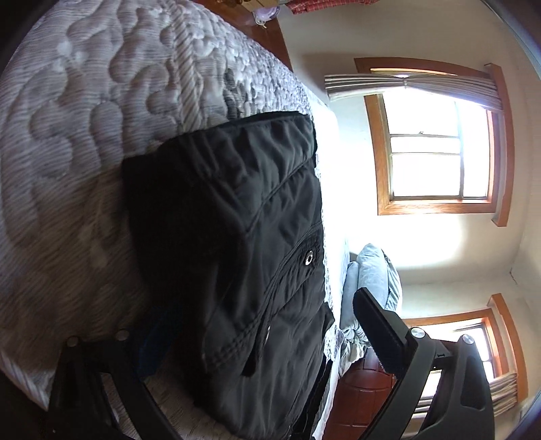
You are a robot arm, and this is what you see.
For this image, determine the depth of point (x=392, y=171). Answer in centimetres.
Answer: about 179.6 cm
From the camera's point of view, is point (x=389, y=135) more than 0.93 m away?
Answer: yes
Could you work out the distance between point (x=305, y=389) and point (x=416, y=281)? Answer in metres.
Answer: about 2.713 m
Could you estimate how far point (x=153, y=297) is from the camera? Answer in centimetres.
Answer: about 8.7 cm
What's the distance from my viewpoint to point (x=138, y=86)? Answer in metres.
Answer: about 0.070 m
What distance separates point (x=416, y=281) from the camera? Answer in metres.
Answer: about 2.154 m
